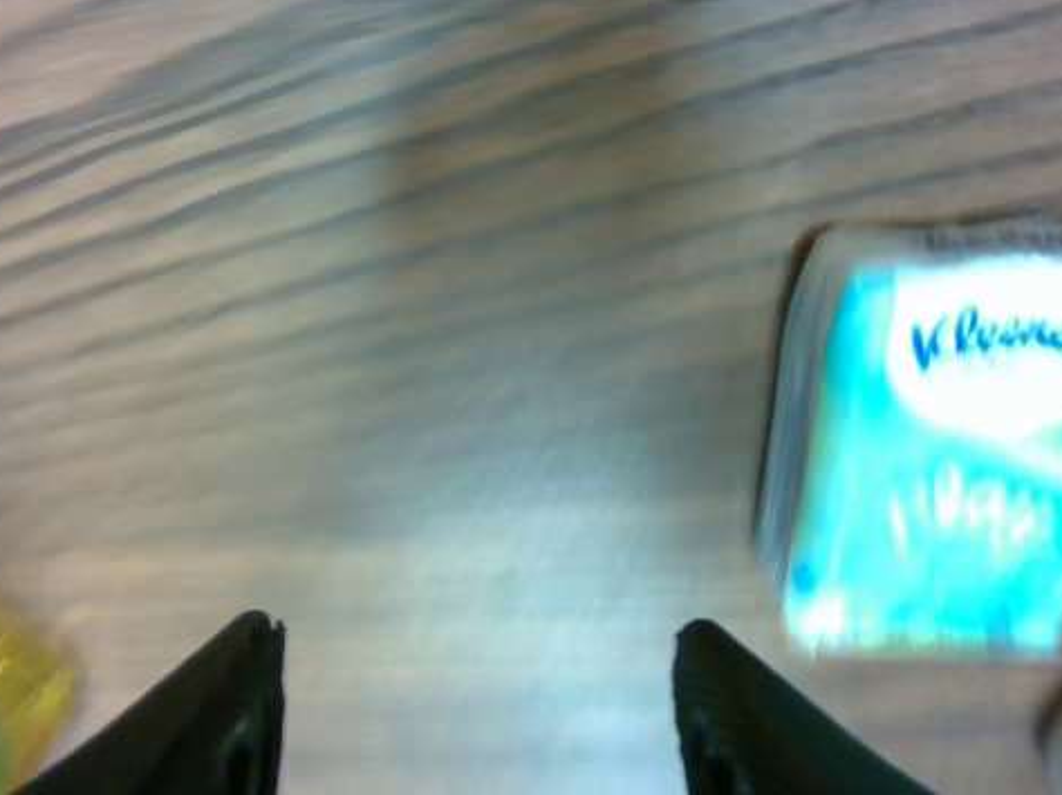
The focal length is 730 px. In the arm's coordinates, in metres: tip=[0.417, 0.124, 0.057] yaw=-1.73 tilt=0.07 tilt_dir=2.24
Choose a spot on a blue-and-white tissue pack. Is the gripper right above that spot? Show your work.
Blue-and-white tissue pack: at (989, 337)
Where the gripper would land: (513, 423)
Offset right in the picture ≈ 0.069 m
Offset up in the picture ≈ 0.033 m
Picture right, in the arm's axes = (cos(yaw), sin(yaw)) = (cos(-1.73), sin(-1.73)) = (-0.159, -0.987)
Picture up, in the arm's axes = (-sin(yaw), cos(yaw)) = (0.987, -0.159)
Move = offset right · picture right + offset up · picture up = 0.069 · (-0.159, -0.987) + 0.033 · (0.987, -0.159) = (0.022, -0.073) m
Target = tip + move = (0.417, 0.124) + (0.022, -0.073) = (0.439, 0.051) m
Length of the move = √(0.022² + (-0.073)²) = 0.076 m
Lined up (within 0.02 m)? 0.076 ≥ 0.02, so no
